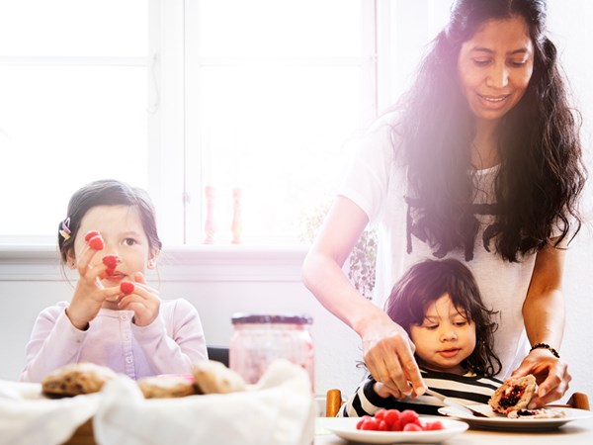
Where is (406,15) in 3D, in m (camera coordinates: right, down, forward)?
(0.39, -0.73, 2.75)

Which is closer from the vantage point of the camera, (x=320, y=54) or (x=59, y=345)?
(x=59, y=345)

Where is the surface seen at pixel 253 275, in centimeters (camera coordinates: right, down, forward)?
(-14, 17, 257)

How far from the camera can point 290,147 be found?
2.89 m

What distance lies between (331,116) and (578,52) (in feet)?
2.89

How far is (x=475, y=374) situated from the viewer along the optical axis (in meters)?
1.61

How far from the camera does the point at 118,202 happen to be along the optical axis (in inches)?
72.7

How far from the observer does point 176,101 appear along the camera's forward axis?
2817 mm

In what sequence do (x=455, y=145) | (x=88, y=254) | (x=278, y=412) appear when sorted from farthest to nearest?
(x=455, y=145) → (x=88, y=254) → (x=278, y=412)

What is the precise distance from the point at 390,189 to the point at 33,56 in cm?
170

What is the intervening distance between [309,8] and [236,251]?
1.02m

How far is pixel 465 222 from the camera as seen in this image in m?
1.69

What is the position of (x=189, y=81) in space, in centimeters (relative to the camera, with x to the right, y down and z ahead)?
(-39, -51, 285)

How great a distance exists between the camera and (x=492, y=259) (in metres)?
1.72

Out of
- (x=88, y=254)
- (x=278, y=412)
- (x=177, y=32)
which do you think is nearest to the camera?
(x=278, y=412)

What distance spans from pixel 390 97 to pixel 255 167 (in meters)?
0.55

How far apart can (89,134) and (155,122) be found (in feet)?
0.86

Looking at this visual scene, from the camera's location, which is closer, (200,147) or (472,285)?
(472,285)

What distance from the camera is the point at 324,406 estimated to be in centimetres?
220

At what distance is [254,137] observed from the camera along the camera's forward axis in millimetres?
2898

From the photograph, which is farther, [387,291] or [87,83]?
[87,83]

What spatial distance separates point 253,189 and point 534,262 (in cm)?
132

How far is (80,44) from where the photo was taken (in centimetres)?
289
